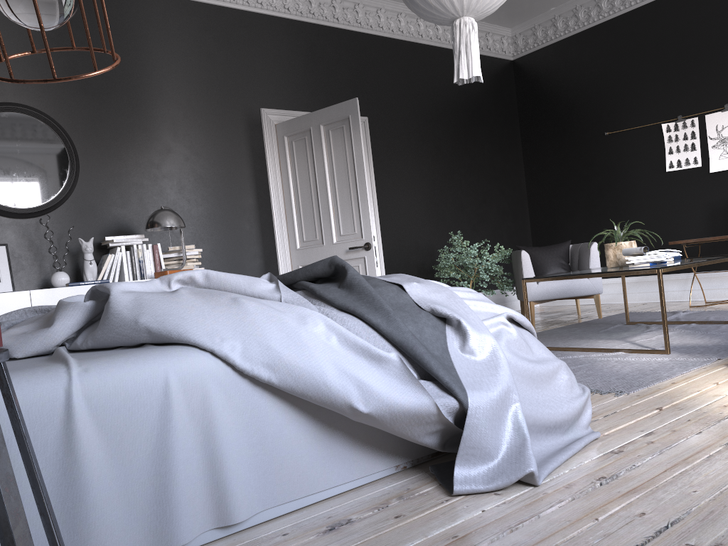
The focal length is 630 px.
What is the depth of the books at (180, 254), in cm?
558.0
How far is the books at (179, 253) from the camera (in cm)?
559.4
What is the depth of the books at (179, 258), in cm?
557.4
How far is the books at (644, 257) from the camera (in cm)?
449.3
